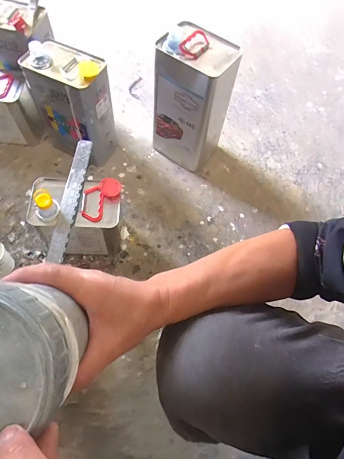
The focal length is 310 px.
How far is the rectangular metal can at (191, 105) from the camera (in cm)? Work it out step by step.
Opposite edges: (204, 29), (170, 160)
True size ~ 34.0 cm
Apparent size = sqrt((204 - 170)**2 + (160 - 29)**2) = 135 px
Depth = focal length * true size / apparent size = 310 * 34.0 / 135 = 78.1 cm
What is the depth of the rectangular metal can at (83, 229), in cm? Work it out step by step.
Opposite edges: (26, 216), (121, 216)
True size ~ 21.1 cm
Apparent size = 121 - 26 = 95 px
Depth = focal length * true size / apparent size = 310 * 21.1 / 95 = 68.9 cm
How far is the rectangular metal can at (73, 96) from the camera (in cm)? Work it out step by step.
Opposite edges: (50, 40), (102, 165)
True size ~ 34.1 cm
Apparent size = sqrt((102 - 50)**2 + (165 - 40)**2) = 135 px
Depth = focal length * true size / apparent size = 310 * 34.1 / 135 = 78.3 cm
